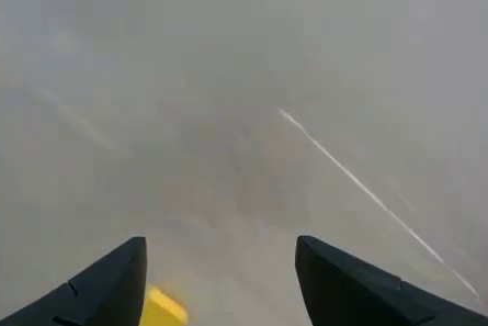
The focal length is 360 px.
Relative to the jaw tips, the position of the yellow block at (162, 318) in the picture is lower.
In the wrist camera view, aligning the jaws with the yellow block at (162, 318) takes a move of 1.1 inches to the left and 3.0 inches down.
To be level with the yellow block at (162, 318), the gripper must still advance 2.4 inches.
